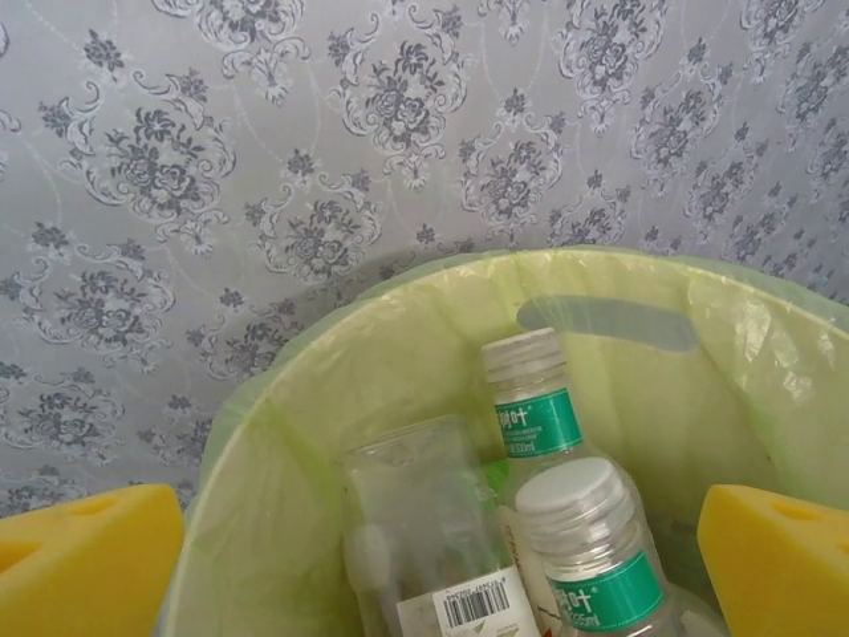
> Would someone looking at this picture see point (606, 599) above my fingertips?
no
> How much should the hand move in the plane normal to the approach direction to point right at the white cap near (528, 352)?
right by 1.7 in and down by 2.0 in
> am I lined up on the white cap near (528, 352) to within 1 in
no
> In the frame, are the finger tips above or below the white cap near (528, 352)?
below
